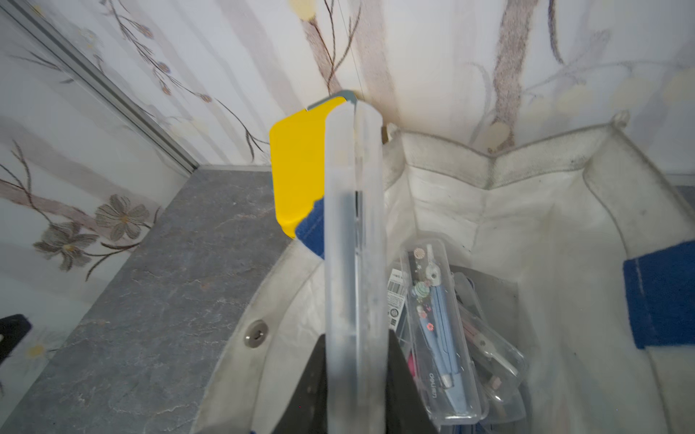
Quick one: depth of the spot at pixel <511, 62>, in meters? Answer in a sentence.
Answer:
Looking through the camera, the spot at pixel <511, 62> is about 0.323 meters away.
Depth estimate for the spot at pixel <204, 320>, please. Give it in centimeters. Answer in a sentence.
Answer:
Along the camera's viewing axis, the spot at pixel <204, 320> is 44.4 centimeters out.
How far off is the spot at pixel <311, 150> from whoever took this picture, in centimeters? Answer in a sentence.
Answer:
The distance between the lens and the spot at pixel <311, 150> is 35.3 centimeters.
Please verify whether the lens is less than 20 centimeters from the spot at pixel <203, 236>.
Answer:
nope
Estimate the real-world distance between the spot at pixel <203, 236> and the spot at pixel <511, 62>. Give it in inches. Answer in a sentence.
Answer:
As the crow flies, the spot at pixel <203, 236> to the spot at pixel <511, 62> is 25.8 inches.
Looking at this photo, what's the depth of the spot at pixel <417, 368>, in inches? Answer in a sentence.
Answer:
The spot at pixel <417, 368> lies at roughly 8.1 inches from the camera.
